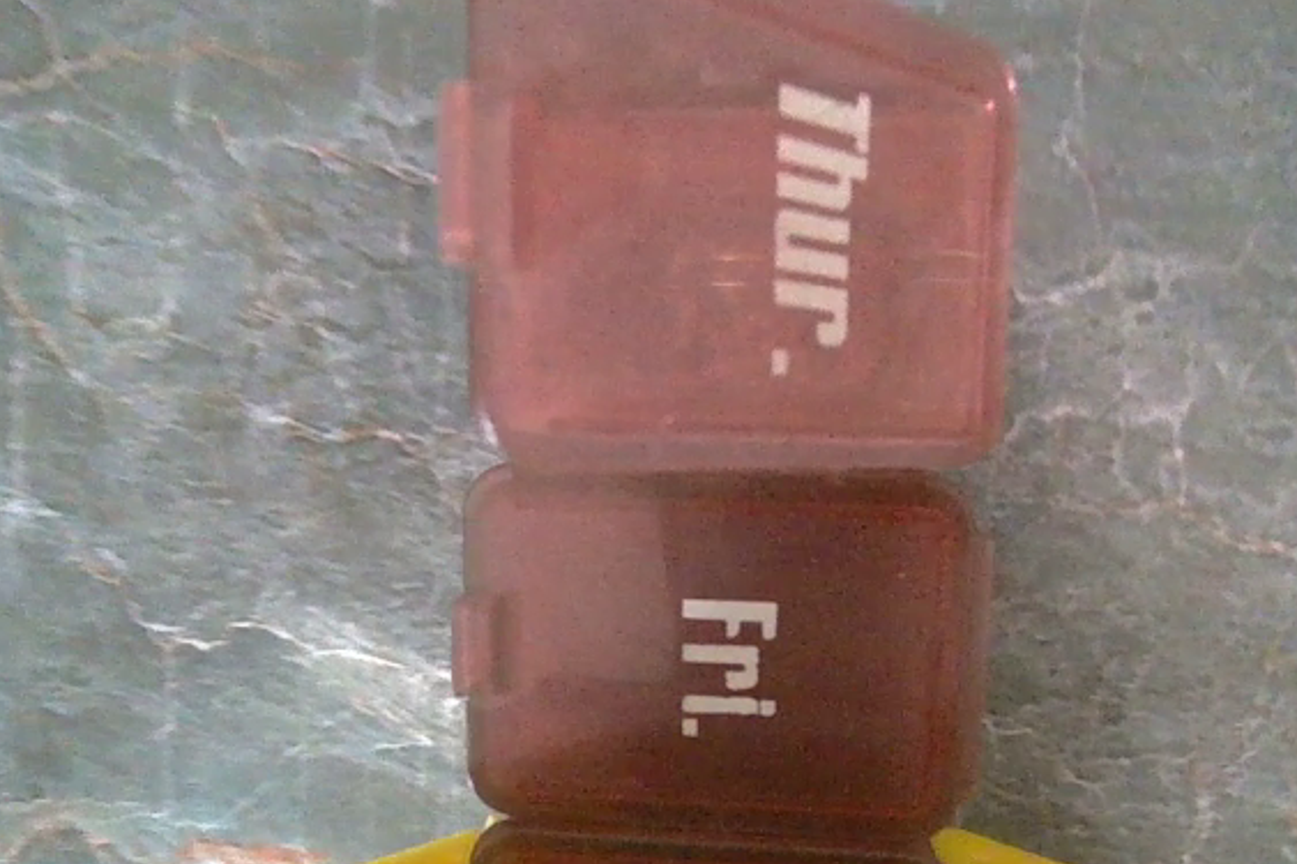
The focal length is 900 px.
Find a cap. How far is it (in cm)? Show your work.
Position in the image: (733, 653)
Endpoints: (454, 648), (984, 657)
Apparent size = √((984 - 454)² + (657 - 648)²) = 530 px
Real size ≈ 4.1 cm
Depth = focal length × real size / apparent size = 900 × 4.1 / 530 = 7.0 cm
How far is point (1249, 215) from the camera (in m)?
0.084
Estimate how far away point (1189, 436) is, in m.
0.087
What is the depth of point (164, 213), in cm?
10.5
